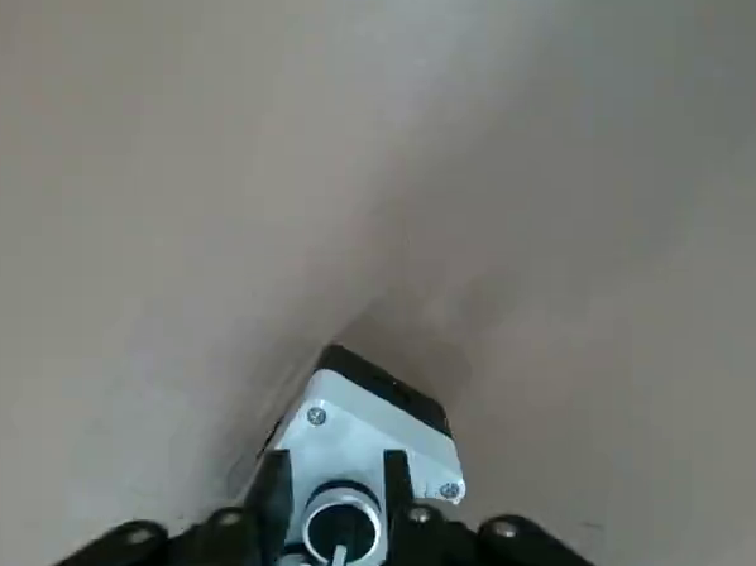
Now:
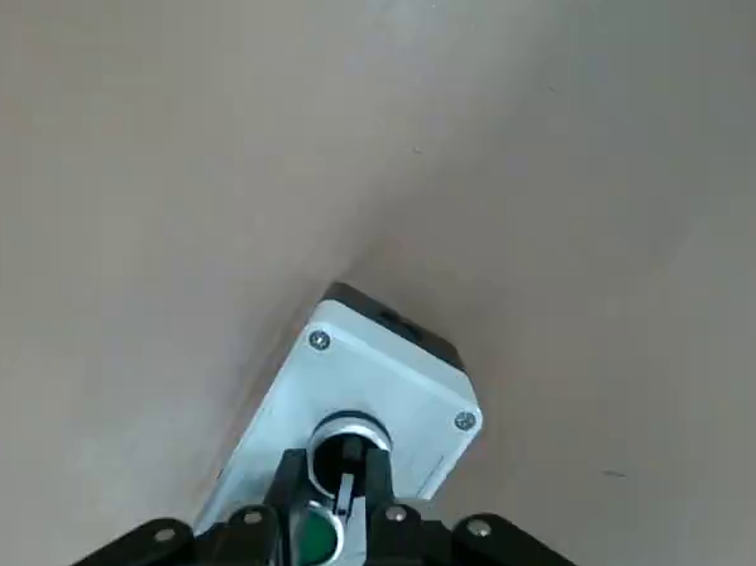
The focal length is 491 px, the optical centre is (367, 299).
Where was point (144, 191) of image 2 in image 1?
[148, 255]
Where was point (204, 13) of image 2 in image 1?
[210, 93]
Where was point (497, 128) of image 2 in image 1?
[483, 204]
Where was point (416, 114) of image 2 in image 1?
[408, 190]
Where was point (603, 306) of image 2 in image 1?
[582, 368]
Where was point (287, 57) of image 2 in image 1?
[287, 135]
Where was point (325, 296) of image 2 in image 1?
[320, 362]
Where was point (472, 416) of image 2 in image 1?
[456, 486]
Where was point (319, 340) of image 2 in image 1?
[316, 415]
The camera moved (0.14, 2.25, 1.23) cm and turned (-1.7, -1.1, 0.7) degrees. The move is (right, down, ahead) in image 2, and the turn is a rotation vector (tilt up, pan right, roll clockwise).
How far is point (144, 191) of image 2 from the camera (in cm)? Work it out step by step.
In image 1: (148, 255)
Lens distortion: small
Corrected for the turn = (148, 255) rotated by (1.7, 1.1, -0.7) degrees = (158, 243)
Shift in y = 243 - 191 = 52 px
Pixels from centre = 243 - 299 = -56 px
Depth = (focal length * move down - pixels from centre * move ahead) / shift = (491 * 2.25 - (-56) * 1.23) / 52 = (1104.75 - (-68.88)) / 52 = 1173.63 / 52 = 22.6 cm
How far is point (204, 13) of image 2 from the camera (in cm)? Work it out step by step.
In image 1: (210, 93)
Lens distortion: small
Corrected for the turn = (210, 93) rotated by (1.7, 1.1, -0.7) degrees = (216, 79)
Shift in y = 79 - 13 = 66 px
Pixels from centre = 79 - 299 = -220 px
Depth = (focal length * move down - pixels from centre * move ahead) / shift = (491 * 2.25 - (-220) * 1.23) / 66 = (1104.75 - (-270.6)) / 66 = 1375.35 / 66 = 20.8 cm
